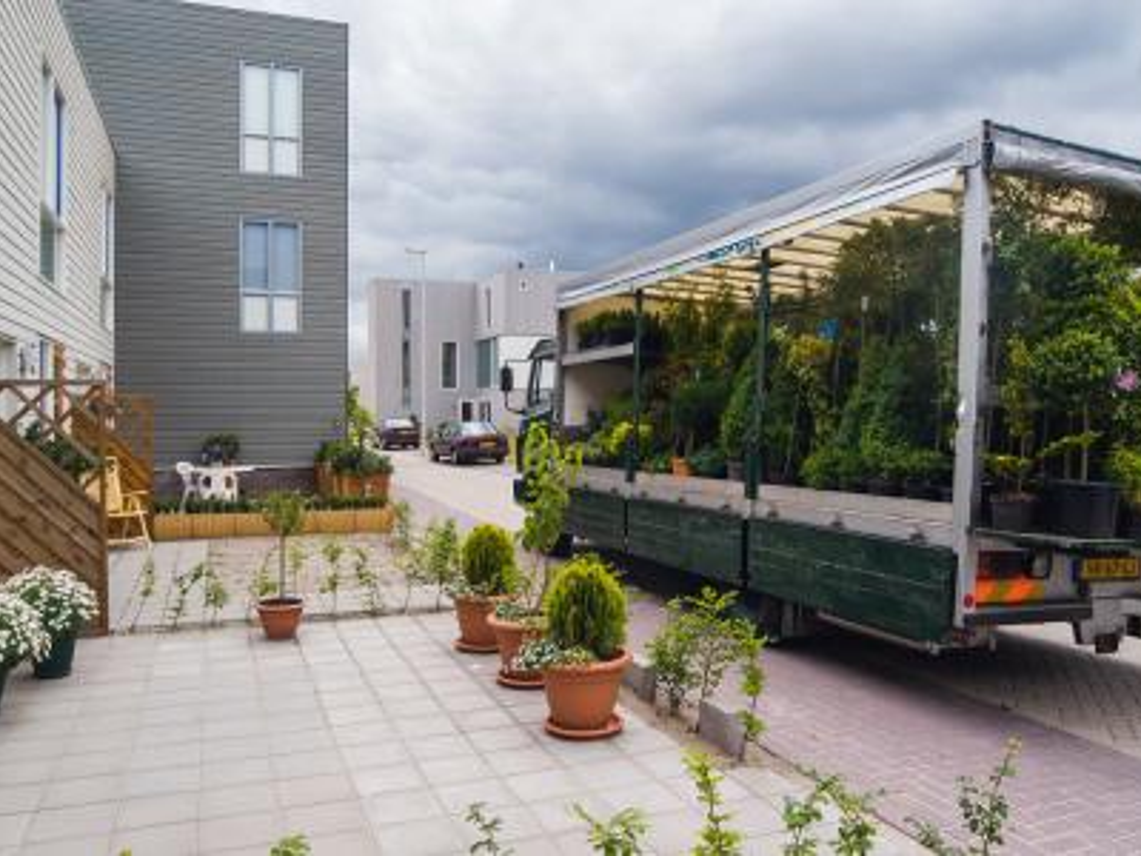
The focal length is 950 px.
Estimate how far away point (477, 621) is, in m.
6.559
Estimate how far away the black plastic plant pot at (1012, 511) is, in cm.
512.1
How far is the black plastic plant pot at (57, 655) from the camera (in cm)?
575.2
